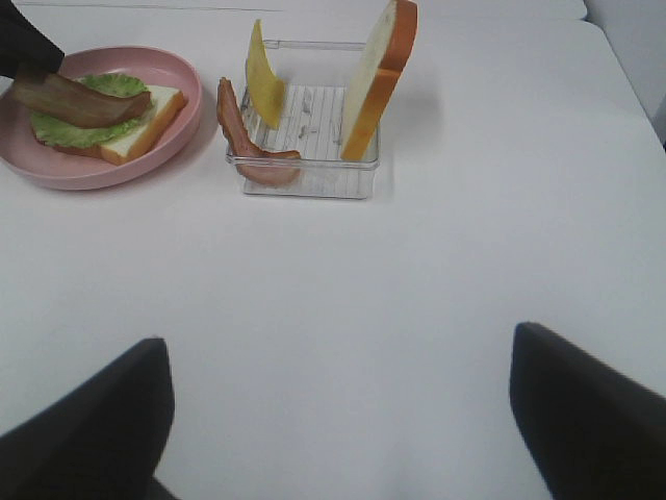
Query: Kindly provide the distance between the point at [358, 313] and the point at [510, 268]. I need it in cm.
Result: 13.1
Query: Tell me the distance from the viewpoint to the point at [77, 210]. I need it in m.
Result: 0.470
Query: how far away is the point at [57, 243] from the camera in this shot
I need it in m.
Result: 0.447
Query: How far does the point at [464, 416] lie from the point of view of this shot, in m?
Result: 0.348
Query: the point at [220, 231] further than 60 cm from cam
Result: No.
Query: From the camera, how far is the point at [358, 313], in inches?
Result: 15.7
